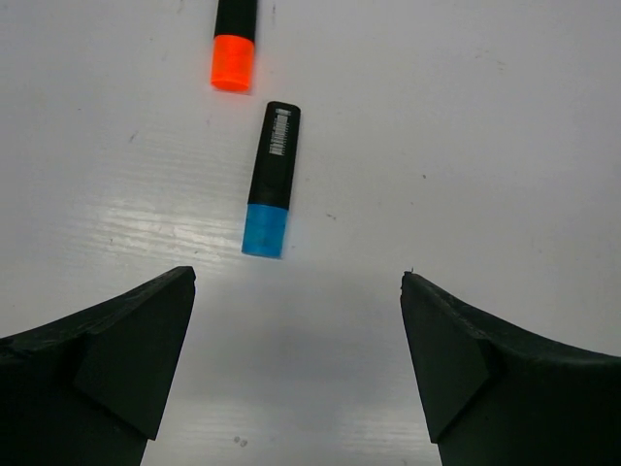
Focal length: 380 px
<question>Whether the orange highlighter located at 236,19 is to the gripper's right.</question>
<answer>Nope.</answer>
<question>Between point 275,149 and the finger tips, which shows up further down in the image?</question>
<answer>In the image, the finger tips appear further down.</answer>
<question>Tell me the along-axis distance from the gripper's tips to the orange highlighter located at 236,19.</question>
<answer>About 7.5 in along the axis.</answer>
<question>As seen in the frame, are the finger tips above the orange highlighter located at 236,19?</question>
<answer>Nope.</answer>
